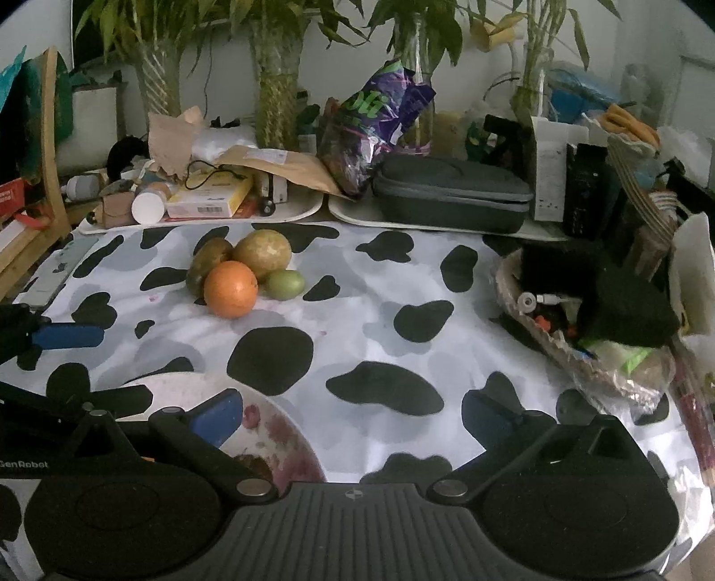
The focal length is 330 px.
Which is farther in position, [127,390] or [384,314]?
[384,314]

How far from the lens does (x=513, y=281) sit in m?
0.33

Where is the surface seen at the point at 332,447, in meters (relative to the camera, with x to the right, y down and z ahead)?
(-0.015, 0.090, 0.209)

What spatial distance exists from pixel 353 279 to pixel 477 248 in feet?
0.55

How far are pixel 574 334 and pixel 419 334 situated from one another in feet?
0.53

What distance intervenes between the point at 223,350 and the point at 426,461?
0.615ft

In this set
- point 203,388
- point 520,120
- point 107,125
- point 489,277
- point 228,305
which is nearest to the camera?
point 203,388

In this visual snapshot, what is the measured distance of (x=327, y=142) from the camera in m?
0.46

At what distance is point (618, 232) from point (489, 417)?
0.44 metres

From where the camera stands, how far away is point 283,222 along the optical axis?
1.347ft

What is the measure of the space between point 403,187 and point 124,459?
389 millimetres

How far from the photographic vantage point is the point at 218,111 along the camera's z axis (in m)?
0.89

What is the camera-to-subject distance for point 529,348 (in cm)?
27.9

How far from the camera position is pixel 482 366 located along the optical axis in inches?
10.49

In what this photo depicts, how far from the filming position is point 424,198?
1.243 ft

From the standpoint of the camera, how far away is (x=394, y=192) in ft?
1.25

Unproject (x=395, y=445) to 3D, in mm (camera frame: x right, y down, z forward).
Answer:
(27, 90, 211)

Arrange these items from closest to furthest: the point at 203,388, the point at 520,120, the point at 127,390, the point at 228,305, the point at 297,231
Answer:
the point at 127,390 < the point at 203,388 < the point at 228,305 < the point at 297,231 < the point at 520,120

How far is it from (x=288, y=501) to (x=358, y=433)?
0.17 m

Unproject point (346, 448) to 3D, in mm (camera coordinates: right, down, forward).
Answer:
(-6, 91, 209)

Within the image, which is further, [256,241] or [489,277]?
[489,277]

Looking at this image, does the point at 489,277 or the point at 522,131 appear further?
the point at 522,131

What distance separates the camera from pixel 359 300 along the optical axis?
32.1cm
